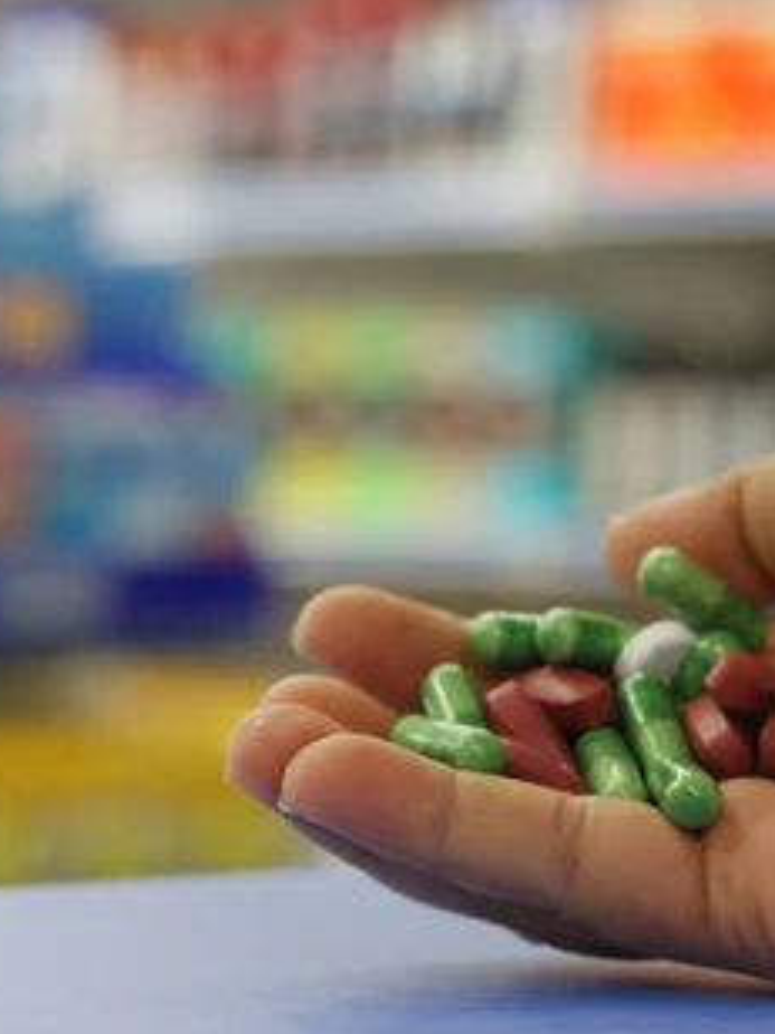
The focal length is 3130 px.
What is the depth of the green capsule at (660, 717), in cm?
96.2
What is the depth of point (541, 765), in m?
0.953
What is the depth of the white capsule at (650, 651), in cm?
98.4
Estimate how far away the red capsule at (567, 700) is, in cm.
98.0
